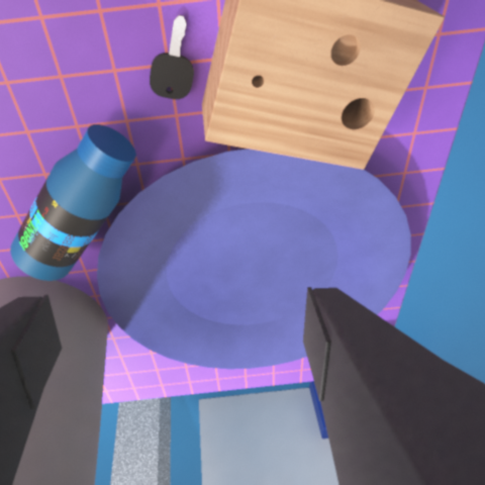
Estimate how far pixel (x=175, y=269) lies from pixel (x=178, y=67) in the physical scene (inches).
~6.1 inches
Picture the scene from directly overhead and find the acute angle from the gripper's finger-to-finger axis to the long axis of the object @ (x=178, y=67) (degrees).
~75°
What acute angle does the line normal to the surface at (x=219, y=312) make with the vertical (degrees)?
~0°
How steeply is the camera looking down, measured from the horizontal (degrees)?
~48°
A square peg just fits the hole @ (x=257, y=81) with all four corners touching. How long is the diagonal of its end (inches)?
~0.2 inches
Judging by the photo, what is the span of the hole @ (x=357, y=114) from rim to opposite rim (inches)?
~0.7 inches
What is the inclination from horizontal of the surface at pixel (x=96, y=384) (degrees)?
~87°
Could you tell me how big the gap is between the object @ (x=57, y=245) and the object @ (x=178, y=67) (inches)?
~1.2 inches
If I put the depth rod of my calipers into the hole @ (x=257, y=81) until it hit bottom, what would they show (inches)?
~0.4 inches
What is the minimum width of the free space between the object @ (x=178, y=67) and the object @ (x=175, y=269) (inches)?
~1.4 inches
